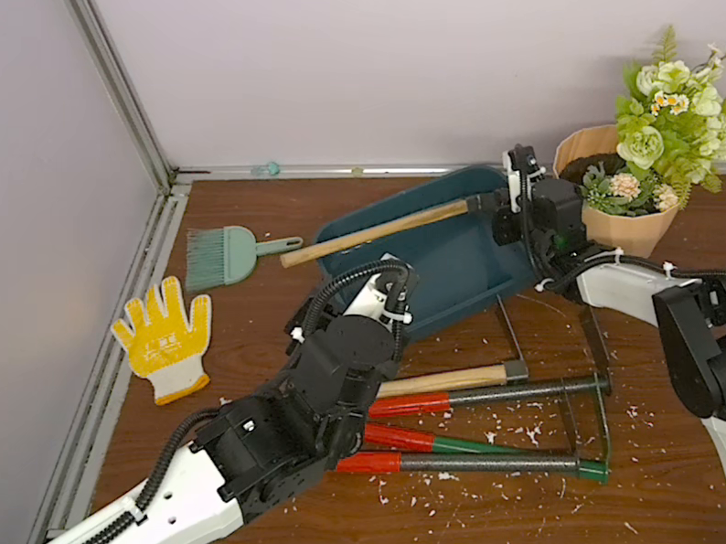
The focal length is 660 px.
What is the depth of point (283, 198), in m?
1.21
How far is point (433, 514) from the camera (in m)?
0.84
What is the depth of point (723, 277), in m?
0.65
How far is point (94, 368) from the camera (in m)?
1.05
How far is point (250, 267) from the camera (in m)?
1.10
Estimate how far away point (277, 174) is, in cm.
127.9
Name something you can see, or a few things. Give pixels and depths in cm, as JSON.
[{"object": "yellow white work glove", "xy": [167, 348], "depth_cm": 100.4}, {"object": "green artificial flowers", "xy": [677, 136], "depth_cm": 89.7}]
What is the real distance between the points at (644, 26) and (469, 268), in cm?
49.3
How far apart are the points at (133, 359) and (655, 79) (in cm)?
86.0
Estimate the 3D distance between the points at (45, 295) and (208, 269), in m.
0.27
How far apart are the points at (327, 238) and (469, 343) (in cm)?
27.4
